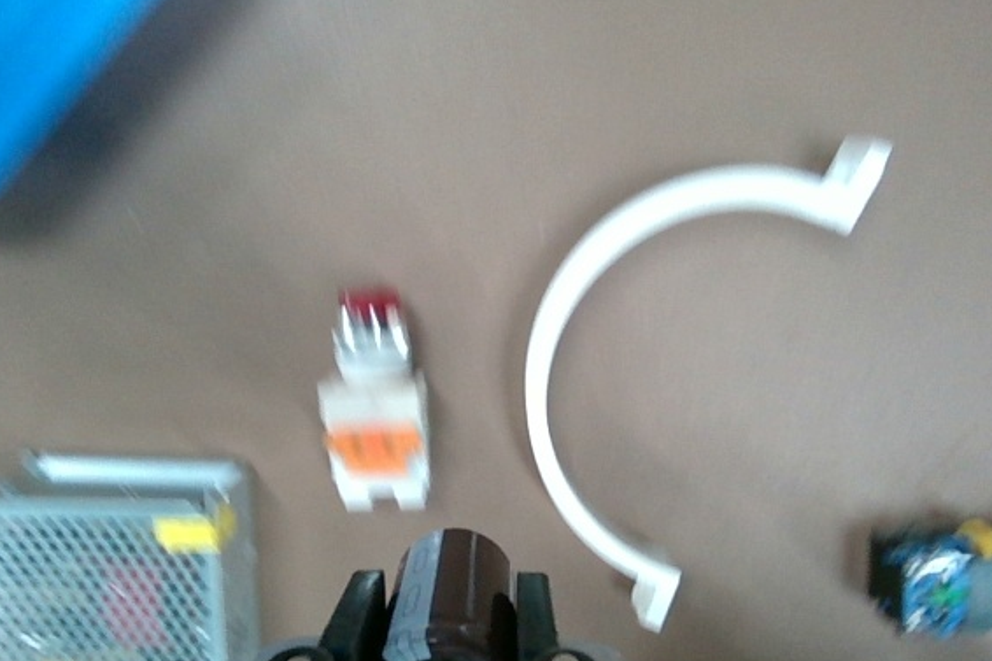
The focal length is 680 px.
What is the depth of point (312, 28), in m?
0.251
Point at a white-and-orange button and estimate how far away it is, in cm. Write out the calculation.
Position in the image: (375, 433)
Edges: (317, 402), (426, 397)
Apparent size = sqrt((426 - 317)^2 + (402 - 397)^2) = 109 px
Actual size: about 4.0 cm
Depth = focal length * actual size / apparent size = 680 * 4.0 / 109 = 25.0 cm
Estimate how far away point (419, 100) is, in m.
0.255
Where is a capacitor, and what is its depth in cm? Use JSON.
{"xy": [446, 644], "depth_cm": 12.5}
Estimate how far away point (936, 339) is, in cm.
26.9
